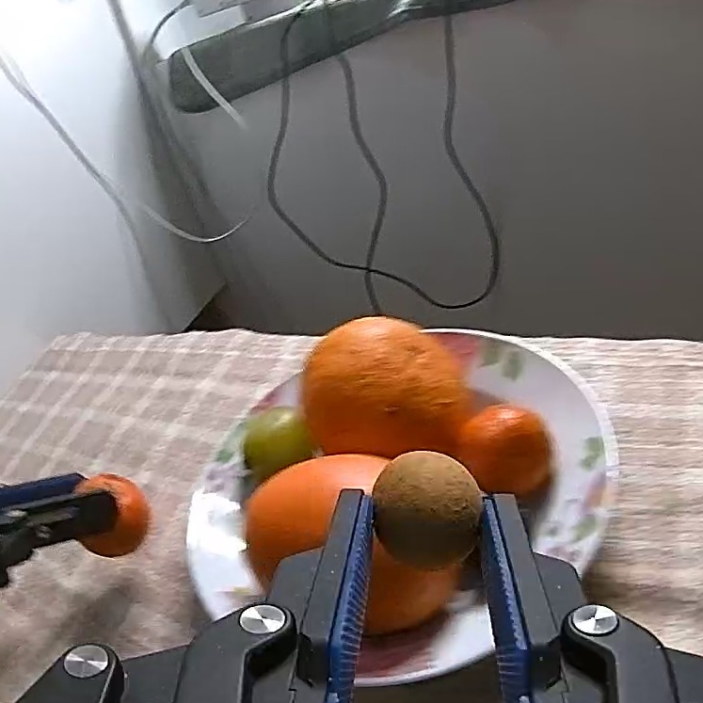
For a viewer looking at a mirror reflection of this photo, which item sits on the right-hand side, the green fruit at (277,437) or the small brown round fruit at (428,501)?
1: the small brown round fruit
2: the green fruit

2

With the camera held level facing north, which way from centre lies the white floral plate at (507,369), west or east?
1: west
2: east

2

